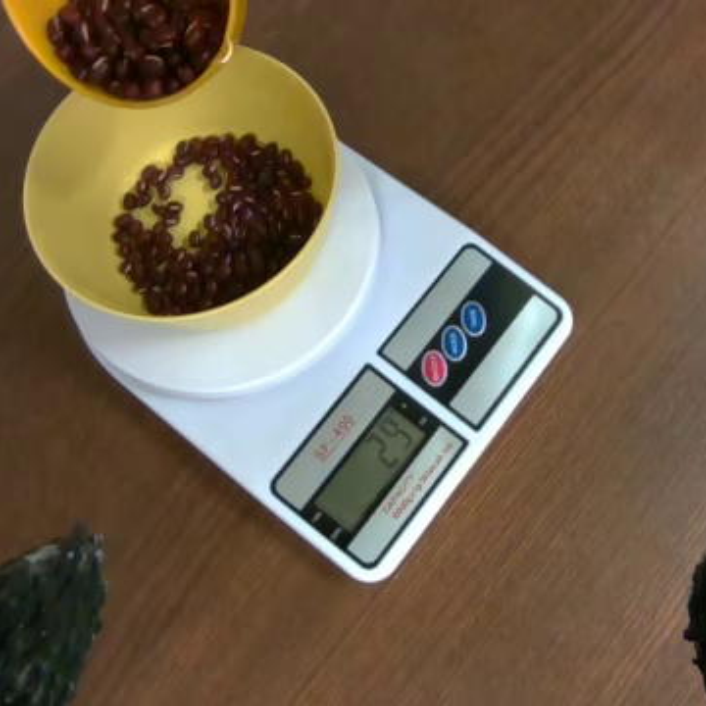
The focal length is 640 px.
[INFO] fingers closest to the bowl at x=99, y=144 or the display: the display
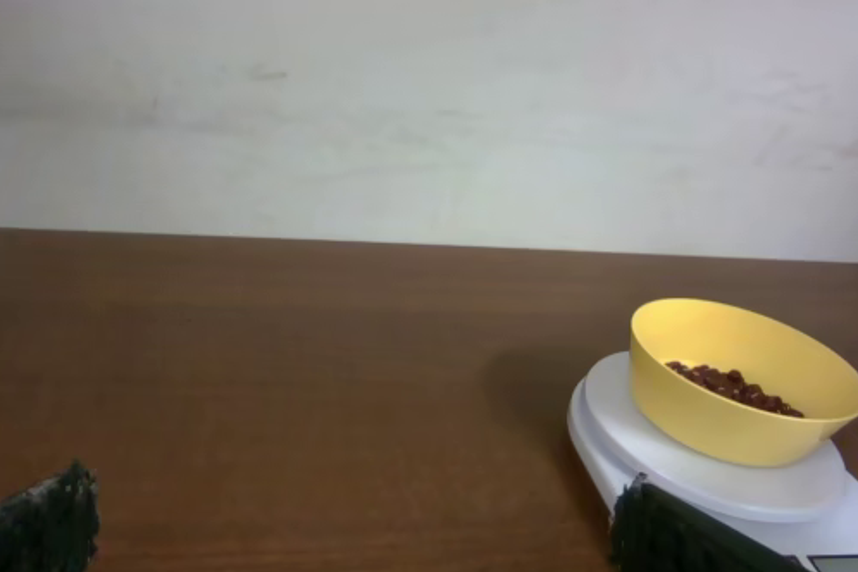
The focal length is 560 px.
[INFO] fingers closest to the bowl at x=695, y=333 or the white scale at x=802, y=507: the white scale
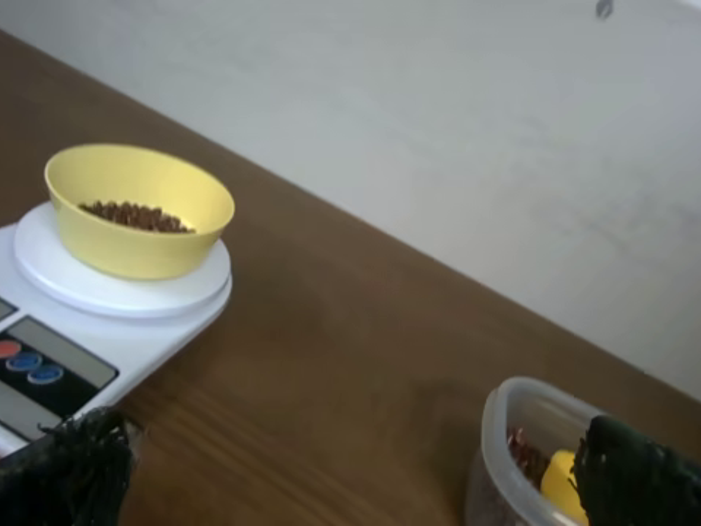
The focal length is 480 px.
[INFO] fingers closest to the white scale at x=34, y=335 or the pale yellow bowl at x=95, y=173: the white scale
